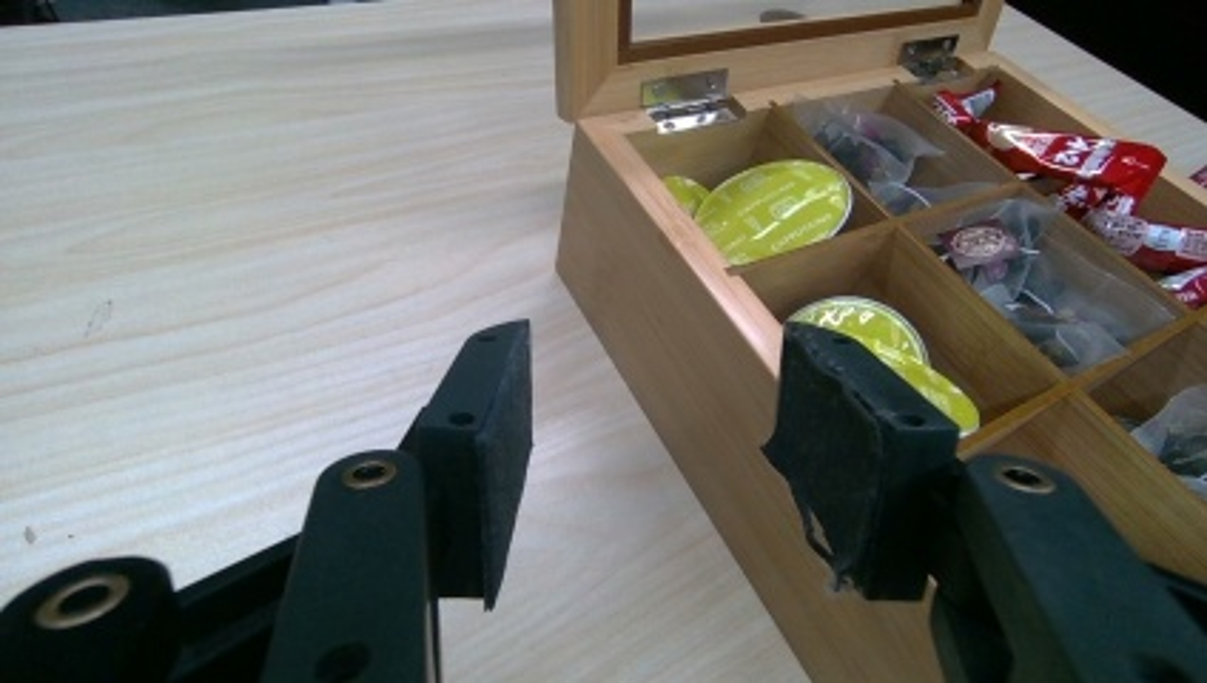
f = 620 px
1. Would you mind estimating how wide the hinge located at (690,103) is? Measure in cm. Roughly is fine. Digits only.
2
2. I'd like the distance from the camera to the hinge located at (690,103). Measure in cm. Roughly is fine. Digits only.
23
